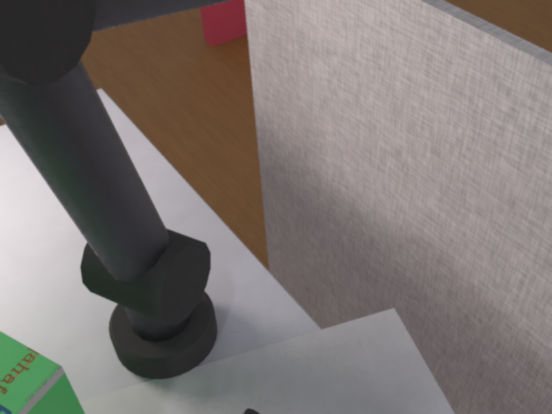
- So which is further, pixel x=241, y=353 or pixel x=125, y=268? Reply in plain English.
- Of the pair pixel x=241, y=353 and pixel x=125, y=268, the one farther out is pixel x=241, y=353.
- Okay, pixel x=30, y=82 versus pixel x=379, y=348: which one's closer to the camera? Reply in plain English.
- The nearer to the camera, of pixel x=30, y=82 and pixel x=379, y=348, is pixel x=30, y=82.
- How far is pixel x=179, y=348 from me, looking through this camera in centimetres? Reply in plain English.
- The image puts pixel x=179, y=348 at a depth of 64.9 cm.
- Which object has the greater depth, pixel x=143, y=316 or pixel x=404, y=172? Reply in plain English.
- Comparing how far pixel x=143, y=316 and pixel x=404, y=172 are from the camera, the farther is pixel x=404, y=172.
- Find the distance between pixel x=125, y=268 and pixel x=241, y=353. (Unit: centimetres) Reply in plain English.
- The actual distance between pixel x=125, y=268 and pixel x=241, y=353 is close to 17.8 cm.
